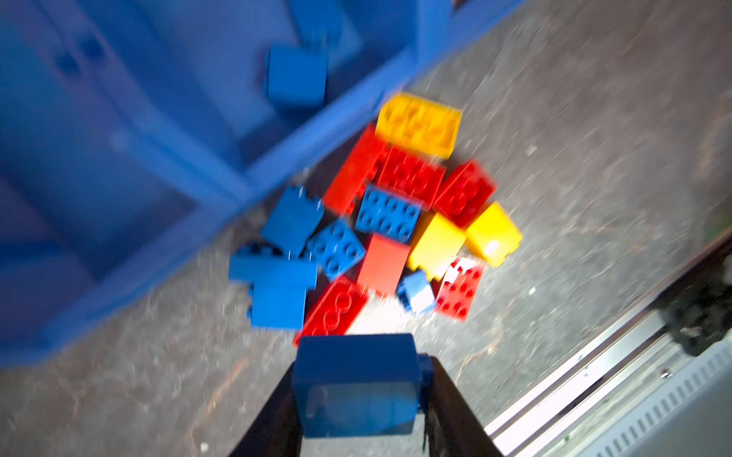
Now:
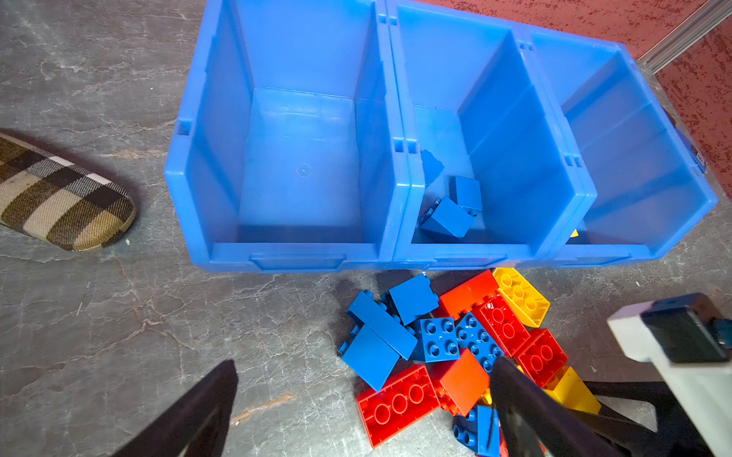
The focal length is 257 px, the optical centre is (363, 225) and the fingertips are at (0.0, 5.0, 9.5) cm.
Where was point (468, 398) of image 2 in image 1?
[391, 279]
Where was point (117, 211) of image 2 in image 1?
out of view
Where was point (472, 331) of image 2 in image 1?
[378, 206]
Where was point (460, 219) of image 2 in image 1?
[308, 73]
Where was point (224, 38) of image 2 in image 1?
out of view
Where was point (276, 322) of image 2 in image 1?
[186, 320]
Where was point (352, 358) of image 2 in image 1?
[260, 319]
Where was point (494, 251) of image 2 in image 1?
[364, 96]
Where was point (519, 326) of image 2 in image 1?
[429, 169]
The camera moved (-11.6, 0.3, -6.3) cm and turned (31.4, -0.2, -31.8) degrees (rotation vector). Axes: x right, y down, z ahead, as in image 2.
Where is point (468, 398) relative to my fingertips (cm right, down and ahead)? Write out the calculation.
Match in image 1: (391, 279)
Lens distortion: small
Without the rotation = (391, 279) rotated by (-31.4, 0.2, 31.8) degrees = (309, 469)
Shift in x = 309 - 468 = -159 px
Pixels from centre = 309 - 363 = -54 px
Depth = (focal length × move right - pixels from centre × move ahead) / shift = (257 × (-11.6) - (-54) × (-6.3)) / (-159) = (-2981.2 - 340.2) / (-159) = -3321.4 / (-159) = 20.9 cm
Right of the camera ≈ 8.6 cm
Down from the camera ≈ 13.2 cm
Offset = (right, down, depth) - fingertips = (8.6, 13.2, 20.9) - (0.0, 5.0, 9.5) = (8.6, 8.2, 11.4) cm
Between the fingers? no
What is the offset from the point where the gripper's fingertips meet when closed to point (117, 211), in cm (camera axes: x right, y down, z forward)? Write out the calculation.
Match in image 1: out of view, so can't triangulate
Depth by eye ≈ 21.6 cm
Right of the camera = (x - centre x) × depth / focal length = (117 - 363) × 21.6 / 257 = -20.7 cm
Down from the camera = (y - centre y) × depth / focal length = (211 - 225) × 21.6 / 257 = -1.2 cm
Offset = (right, down, depth) - fingertips = (-20.7, -1.2, 21.6) - (0.0, 5.0, 9.5) = (-20.7, -6.2, 12.1) cm
Between the fingers? no
